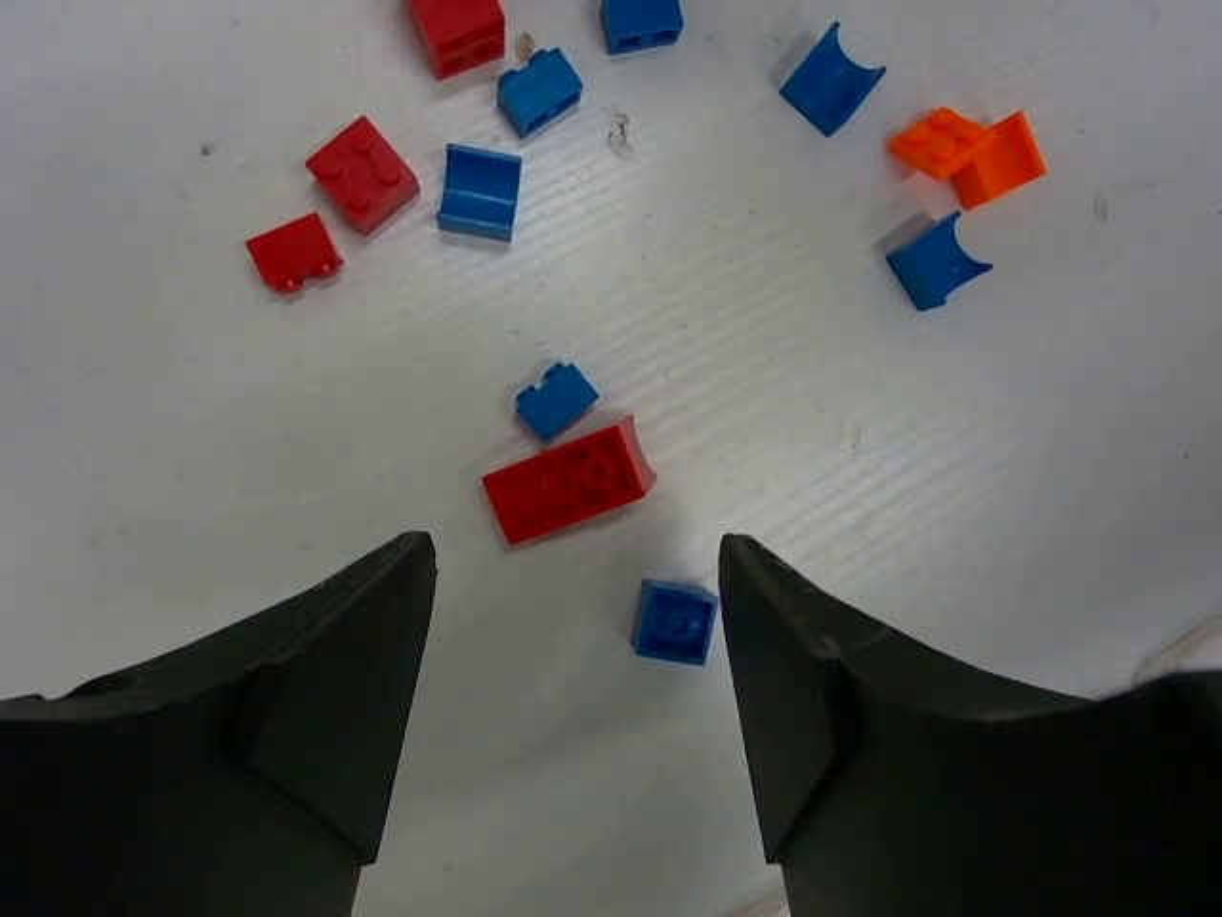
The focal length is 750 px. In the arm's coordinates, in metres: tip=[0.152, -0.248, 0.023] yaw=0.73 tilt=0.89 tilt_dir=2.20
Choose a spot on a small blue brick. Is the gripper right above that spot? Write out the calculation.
Small blue brick: pixel (676, 616)
Going straight down, the gripper lands at: (579, 540)
Error right in the picture ~ 0.021 m
Error up in the picture ~ -0.017 m
Picture right, in the arm's axes = (cos(yaw), sin(yaw)) = (cos(0.73), sin(0.73)) = (0.745, 0.667)
Picture up, in the arm's axes = (-sin(yaw), cos(yaw)) = (-0.667, 0.745)
Move = error right * picture right + error up * picture up = 0.021 * (0.745, 0.667) + (-0.017) * (-0.667, 0.745) = (0.027, 0.001) m
Target = tip + move = (0.152, -0.248) + (0.027, 0.001) = (0.179, -0.247) m
Length of the move = sqrt(0.027**2 + 0.001**2) = 0.027 m
Lined up (within 0.02 m)? 0.027 >= 0.02, so no
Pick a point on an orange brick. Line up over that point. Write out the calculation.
Orange brick: pixel (944, 142)
Going straight down, the gripper lands at: (579, 540)
Error right in the picture ~ 0.082 m
Error up in the picture ~ 0.088 m
Picture right, in the arm's axes = (cos(yaw), sin(yaw)) = (cos(0.73), sin(0.73)) = (0.745, 0.667)
Picture up, in the arm's axes = (-sin(yaw), cos(yaw)) = (-0.667, 0.745)
Move = error right * picture right + error up * picture up = 0.082 * (0.745, 0.667) + 0.088 * (-0.667, 0.745) = (0.002, 0.120) m
Target = tip + move = (0.152, -0.248) + (0.002, 0.120) = (0.154, -0.128) m
Length of the move = sqrt(0.002**2 + 0.120**2) = 0.120 m
Already lined up (within 0.02 m)? 0.120 >= 0.02, so no
